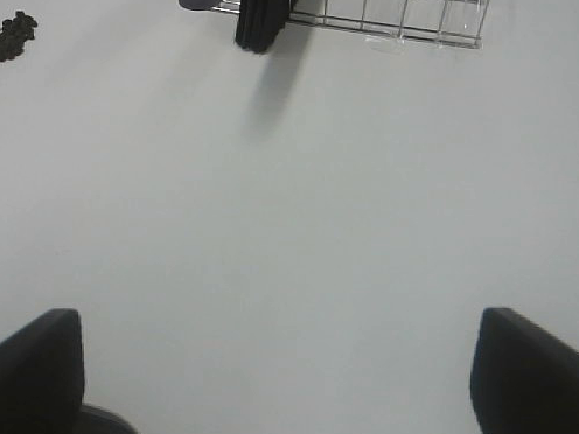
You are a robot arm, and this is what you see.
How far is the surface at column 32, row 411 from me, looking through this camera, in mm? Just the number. 97
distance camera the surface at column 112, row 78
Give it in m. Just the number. 0.517
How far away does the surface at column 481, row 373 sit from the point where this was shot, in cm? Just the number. 11.8
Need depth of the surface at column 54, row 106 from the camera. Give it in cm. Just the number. 49.4
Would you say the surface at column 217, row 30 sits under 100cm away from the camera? Yes
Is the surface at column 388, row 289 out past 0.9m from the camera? No
